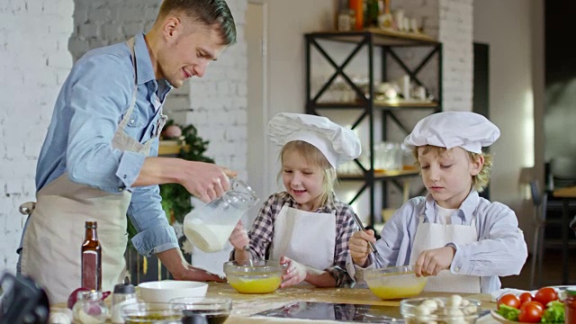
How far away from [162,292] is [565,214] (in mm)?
6271

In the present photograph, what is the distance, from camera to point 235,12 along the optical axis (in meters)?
6.20

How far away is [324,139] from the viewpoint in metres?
3.46

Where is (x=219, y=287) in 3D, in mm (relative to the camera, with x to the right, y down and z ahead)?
(-210, 383, 3107)

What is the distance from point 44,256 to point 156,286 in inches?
17.6

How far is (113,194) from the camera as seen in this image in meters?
2.91

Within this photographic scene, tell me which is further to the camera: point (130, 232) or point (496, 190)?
point (496, 190)

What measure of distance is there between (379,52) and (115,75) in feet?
20.3

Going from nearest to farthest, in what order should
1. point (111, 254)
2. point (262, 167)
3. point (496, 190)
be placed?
point (111, 254) → point (262, 167) → point (496, 190)

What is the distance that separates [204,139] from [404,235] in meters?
2.90

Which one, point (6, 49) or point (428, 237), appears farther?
point (6, 49)

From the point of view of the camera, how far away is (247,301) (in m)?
2.81

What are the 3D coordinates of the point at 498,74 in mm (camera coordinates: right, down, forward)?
(2219, -927, 10750)

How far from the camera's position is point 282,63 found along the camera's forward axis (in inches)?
285

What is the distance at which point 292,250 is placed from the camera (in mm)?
3459

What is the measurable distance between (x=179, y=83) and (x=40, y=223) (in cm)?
57

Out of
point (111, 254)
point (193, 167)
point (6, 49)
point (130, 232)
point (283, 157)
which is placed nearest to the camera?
point (193, 167)

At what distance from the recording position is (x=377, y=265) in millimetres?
3275

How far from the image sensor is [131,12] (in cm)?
598

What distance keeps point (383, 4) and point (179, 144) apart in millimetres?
2856

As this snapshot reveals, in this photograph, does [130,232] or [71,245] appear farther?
[130,232]

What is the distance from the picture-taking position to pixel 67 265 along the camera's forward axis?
2871 mm

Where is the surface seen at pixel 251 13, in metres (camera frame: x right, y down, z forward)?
(-0.25, -1.00, 6.89)
